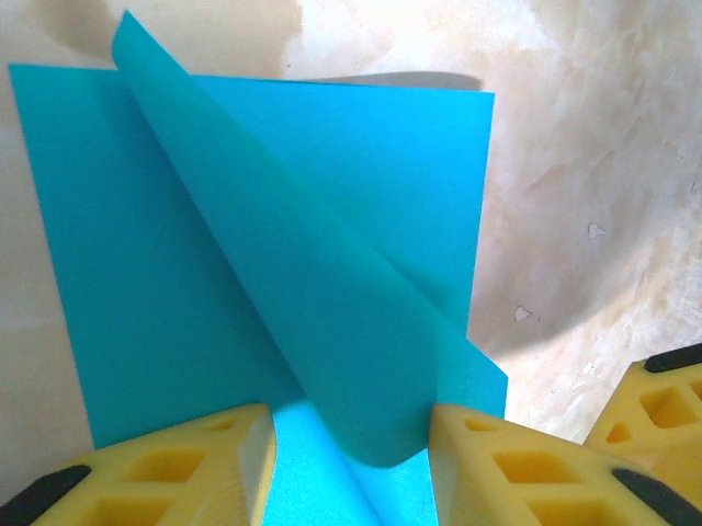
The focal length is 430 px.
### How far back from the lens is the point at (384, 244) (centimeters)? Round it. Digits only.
10

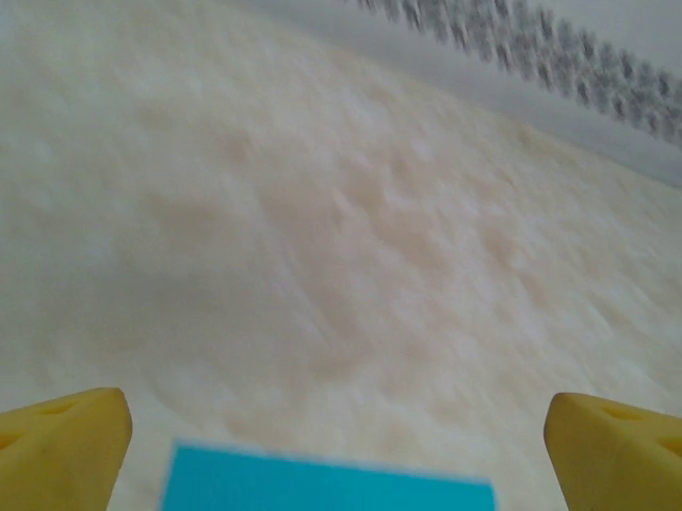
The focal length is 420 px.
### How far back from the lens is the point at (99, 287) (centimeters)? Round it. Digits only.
24

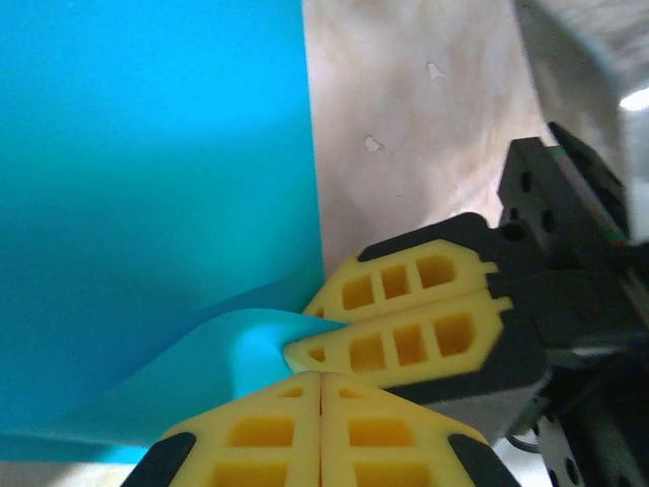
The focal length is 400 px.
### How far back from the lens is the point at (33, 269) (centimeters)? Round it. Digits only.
7

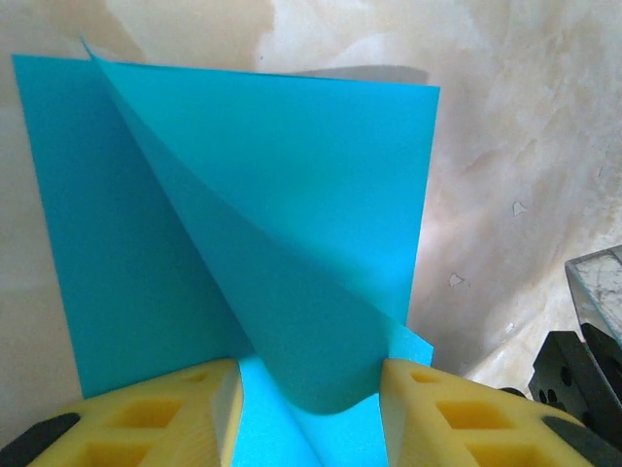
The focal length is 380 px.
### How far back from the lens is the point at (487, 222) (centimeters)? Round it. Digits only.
16

